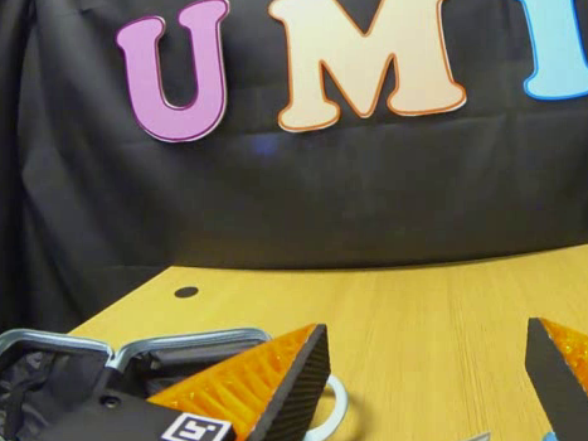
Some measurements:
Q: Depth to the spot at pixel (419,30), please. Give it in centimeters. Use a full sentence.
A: Looking through the camera, the spot at pixel (419,30) is about 67.5 cm away.
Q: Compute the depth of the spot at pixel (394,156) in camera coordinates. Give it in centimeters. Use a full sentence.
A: Seen from the camera, the spot at pixel (394,156) lies at a depth of 75.4 cm.
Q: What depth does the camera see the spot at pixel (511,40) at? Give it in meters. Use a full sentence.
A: The spot at pixel (511,40) lies at roughly 0.628 m from the camera.
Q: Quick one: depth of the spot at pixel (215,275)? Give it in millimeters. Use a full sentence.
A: The spot at pixel (215,275) is at a depth of 950 mm.
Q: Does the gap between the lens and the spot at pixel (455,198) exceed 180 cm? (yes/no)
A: No.
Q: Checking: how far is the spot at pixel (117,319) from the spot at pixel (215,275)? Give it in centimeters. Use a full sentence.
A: The distance from the spot at pixel (117,319) to the spot at pixel (215,275) is 27.4 cm.
